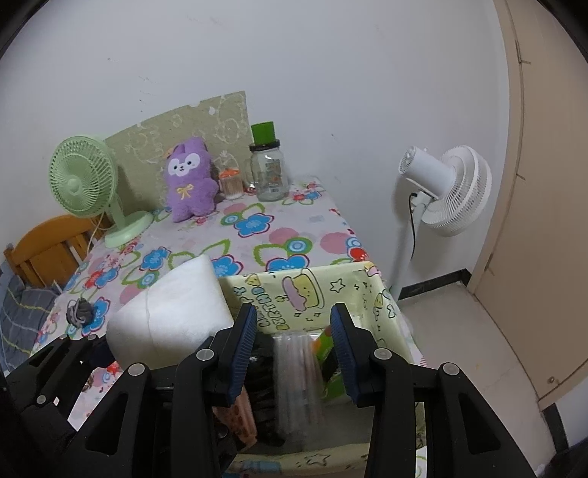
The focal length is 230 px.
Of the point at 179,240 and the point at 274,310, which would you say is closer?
the point at 274,310

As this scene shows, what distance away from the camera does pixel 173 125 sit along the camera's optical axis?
538 millimetres

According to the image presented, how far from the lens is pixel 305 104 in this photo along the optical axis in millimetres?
571

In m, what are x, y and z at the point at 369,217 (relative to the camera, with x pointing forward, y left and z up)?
(0.795, -0.264, 0.077)

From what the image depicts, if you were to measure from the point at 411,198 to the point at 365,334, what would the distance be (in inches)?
24.60

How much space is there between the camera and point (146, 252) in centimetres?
44.8

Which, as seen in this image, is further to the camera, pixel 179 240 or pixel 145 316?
pixel 179 240

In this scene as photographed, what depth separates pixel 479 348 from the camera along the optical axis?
0.772 meters

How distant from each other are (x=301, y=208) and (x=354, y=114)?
13.84 inches

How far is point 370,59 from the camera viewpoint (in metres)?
0.506

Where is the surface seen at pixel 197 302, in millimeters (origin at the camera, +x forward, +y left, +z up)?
(131, 59, -39)

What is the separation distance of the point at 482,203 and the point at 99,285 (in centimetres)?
92.0

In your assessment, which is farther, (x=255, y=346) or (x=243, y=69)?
(x=243, y=69)

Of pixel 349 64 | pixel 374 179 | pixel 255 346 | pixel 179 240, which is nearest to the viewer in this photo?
pixel 255 346

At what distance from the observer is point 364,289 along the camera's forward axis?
19.5 centimetres

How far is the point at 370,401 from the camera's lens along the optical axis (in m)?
0.061

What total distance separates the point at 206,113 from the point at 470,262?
140.2 cm

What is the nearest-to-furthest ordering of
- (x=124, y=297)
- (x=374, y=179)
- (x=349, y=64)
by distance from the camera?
(x=124, y=297) < (x=349, y=64) < (x=374, y=179)

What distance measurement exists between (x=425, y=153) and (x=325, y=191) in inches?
11.96

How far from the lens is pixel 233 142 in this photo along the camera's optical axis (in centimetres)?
60.1

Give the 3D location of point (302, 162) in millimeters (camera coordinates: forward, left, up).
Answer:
(662, -26, 226)

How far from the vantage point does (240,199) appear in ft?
1.964

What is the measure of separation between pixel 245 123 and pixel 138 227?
0.408 meters
